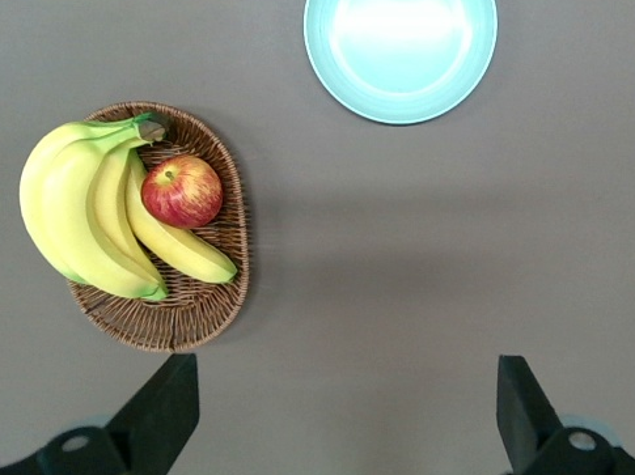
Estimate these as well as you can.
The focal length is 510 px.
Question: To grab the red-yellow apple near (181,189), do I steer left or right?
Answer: Left

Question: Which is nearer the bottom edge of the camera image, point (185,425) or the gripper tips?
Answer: Point (185,425)

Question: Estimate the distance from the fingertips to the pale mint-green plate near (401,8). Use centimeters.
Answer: 43.5 centimeters

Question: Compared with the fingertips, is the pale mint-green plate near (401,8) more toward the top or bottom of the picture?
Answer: Top

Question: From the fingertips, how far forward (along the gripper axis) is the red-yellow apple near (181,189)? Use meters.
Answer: 0.334 meters

